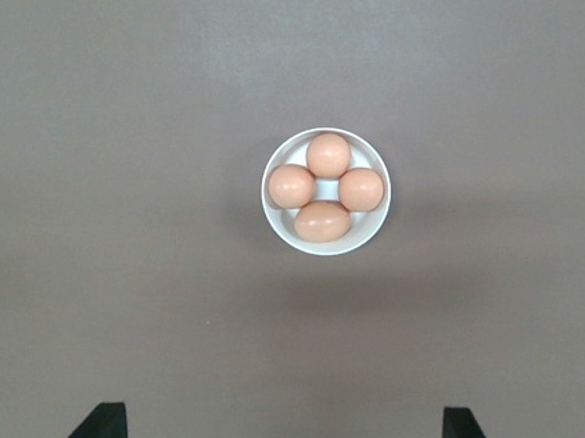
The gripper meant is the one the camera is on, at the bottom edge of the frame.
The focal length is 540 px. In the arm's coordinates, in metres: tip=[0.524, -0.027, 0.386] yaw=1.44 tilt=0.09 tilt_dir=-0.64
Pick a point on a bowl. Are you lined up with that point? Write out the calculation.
Bowl: pixel (325, 191)
Where the gripper would land: (325, 215)
Gap right in the picture ~ -0.001 m
Gap up in the picture ~ 0.018 m
Picture right, in the arm's axes = (cos(yaw), sin(yaw)) = (cos(1.44), sin(1.44)) = (0.130, 0.991)
Picture up, in the arm's axes = (-sin(yaw), cos(yaw)) = (-0.991, 0.130)
Move = gap right * picture right + gap up * picture up = -0.001 * (0.130, 0.991) + 0.018 * (-0.991, 0.130) = (-0.018, 0.001) m
Target = tip + move = (0.524, -0.027) + (-0.018, 0.001) = (0.506, -0.026) m
Distance to move = sqrt((-0.018)**2 + 0.001**2) = 0.018 m
Lined up (within 0.02 m)? 0.018 < 0.02, so yes
